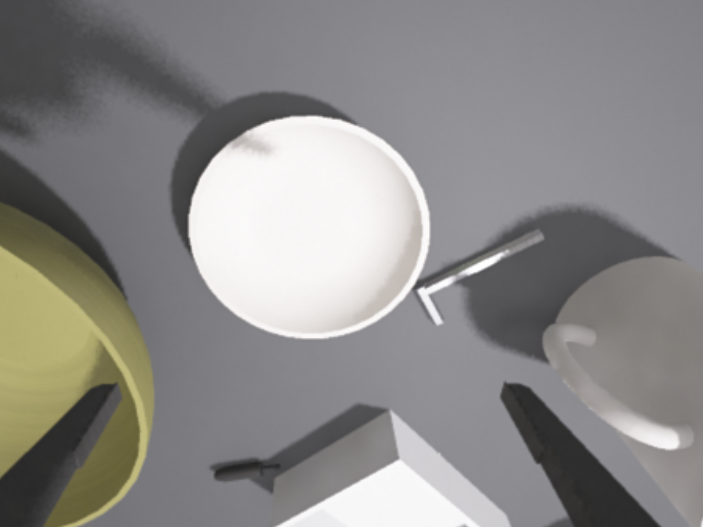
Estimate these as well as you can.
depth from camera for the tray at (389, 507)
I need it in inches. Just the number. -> 12.6
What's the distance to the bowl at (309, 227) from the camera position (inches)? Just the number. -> 8.1
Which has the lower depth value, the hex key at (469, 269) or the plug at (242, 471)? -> hex key
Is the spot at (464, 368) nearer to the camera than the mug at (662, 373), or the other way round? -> mug at (662, 373)
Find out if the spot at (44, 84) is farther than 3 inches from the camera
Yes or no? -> Yes.
